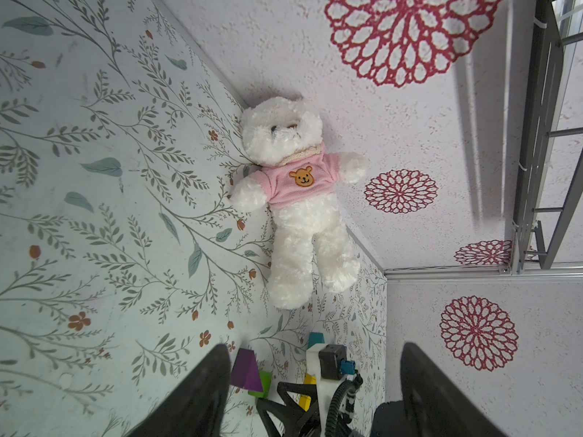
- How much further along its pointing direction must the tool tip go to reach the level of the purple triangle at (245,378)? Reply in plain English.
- Along the tool axis, the purple triangle at (245,378) sits beyond the tool tip by 0.128 m.
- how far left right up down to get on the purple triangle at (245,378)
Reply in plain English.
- The end effector points straight at the purple triangle at (245,378) after shifting 0.094 m to the left and 0.225 m down.
